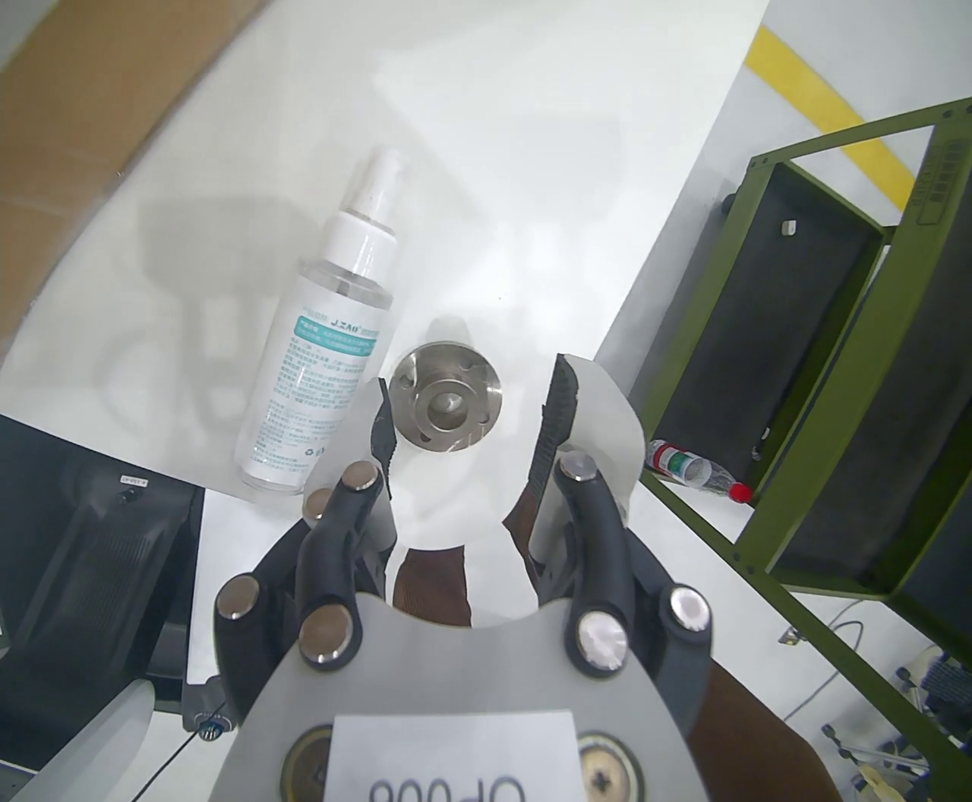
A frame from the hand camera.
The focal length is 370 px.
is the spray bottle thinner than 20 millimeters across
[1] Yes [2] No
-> 2
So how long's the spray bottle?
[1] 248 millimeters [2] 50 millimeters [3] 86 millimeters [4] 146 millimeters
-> 4
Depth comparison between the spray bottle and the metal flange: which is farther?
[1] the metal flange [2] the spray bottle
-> 1
